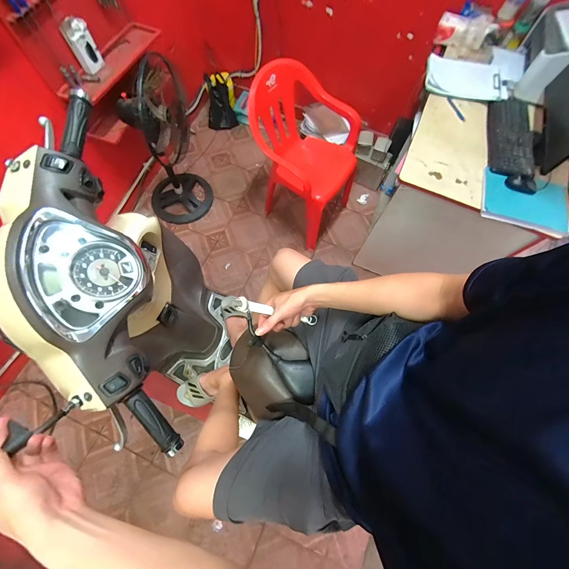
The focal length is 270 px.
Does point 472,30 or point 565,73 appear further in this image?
point 472,30

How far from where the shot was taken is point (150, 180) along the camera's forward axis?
73.62 inches

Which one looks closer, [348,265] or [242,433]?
[242,433]

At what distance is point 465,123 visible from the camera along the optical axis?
113.4 centimetres

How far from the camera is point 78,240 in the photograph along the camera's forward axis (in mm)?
435

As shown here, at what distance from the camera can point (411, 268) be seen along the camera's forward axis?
4.637 feet

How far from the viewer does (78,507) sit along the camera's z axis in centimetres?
31.7

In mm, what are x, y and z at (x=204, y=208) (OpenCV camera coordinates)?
(-560, -535, 1903)

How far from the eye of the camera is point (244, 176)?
6.359ft

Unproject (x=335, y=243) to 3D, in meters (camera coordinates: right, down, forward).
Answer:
(0.328, -0.265, 1.746)

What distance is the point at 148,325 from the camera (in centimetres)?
79.0

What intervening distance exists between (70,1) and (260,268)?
1.519 metres

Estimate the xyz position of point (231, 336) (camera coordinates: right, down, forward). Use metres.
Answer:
(-0.198, 0.194, 1.015)

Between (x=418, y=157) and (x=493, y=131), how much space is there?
0.362 m

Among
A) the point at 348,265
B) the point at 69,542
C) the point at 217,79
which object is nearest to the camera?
the point at 69,542

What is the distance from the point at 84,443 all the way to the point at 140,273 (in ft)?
4.406

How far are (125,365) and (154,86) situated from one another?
1.420m

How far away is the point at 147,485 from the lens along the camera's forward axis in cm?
126.8

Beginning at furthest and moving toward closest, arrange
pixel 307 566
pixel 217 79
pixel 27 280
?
1. pixel 217 79
2. pixel 307 566
3. pixel 27 280

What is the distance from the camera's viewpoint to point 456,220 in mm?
1067

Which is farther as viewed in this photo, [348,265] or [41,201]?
[348,265]

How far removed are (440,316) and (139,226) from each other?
2.147 ft

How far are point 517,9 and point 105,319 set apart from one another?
1.861 metres
